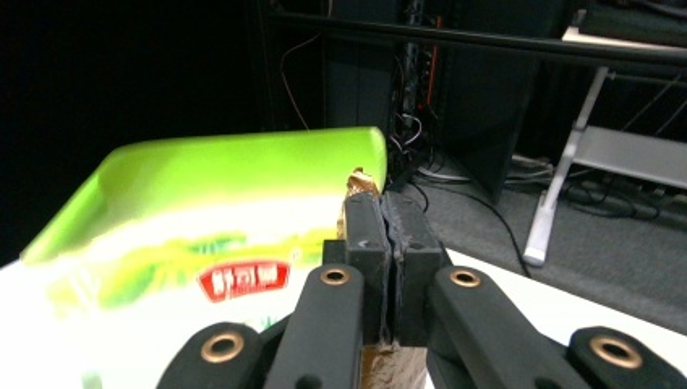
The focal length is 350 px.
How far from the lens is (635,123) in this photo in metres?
1.374

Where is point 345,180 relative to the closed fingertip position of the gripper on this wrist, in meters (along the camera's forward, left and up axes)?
(0.064, 0.007, 0.016)

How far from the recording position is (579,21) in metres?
0.970

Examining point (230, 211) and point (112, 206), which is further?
point (230, 211)

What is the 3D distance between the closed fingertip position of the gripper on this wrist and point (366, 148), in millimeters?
77

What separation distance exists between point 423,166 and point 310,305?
1776 millimetres

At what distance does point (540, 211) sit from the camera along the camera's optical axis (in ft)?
4.803

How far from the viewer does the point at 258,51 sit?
3.249 feet

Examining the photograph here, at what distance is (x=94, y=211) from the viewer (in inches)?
5.09

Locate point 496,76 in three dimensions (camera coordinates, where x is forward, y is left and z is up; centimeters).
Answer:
(124.1, -54.7, 42.2)

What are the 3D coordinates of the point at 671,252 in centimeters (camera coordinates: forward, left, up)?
(130.3, -122.8, -21.0)

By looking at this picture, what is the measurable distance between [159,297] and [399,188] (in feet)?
4.900

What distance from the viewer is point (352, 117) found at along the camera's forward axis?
1316 millimetres

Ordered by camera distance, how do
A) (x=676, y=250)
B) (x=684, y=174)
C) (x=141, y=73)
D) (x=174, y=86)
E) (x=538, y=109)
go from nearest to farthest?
(x=141, y=73) → (x=174, y=86) → (x=684, y=174) → (x=676, y=250) → (x=538, y=109)

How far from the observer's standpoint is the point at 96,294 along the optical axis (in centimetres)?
13.3

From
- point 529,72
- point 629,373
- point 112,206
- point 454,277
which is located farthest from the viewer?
point 529,72

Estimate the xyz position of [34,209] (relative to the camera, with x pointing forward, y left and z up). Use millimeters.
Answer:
(598, 528, -24)

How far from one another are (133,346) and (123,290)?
0.072ft

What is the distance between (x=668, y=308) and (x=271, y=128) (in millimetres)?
1387

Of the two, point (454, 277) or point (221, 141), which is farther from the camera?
point (221, 141)

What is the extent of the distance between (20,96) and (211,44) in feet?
1.328

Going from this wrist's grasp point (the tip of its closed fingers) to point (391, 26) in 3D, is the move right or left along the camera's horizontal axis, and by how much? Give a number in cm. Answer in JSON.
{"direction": "right", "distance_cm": 12.2}

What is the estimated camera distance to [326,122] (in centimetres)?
137.9

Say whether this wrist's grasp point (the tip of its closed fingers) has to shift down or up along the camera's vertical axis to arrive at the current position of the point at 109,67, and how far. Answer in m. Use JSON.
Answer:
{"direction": "up", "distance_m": 0.245}

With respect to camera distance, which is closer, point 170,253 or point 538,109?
point 170,253

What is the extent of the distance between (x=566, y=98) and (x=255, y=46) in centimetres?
133.3

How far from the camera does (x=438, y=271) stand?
0.242 feet
